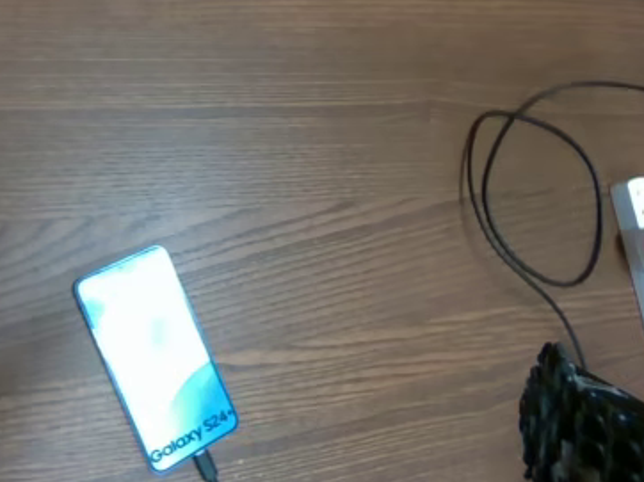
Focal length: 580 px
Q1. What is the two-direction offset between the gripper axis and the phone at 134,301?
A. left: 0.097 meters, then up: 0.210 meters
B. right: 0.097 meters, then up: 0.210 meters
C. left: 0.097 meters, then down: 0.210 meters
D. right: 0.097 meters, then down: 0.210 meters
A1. C.

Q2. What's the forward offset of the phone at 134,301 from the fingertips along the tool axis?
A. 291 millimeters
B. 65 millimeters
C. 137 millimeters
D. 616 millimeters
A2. A.

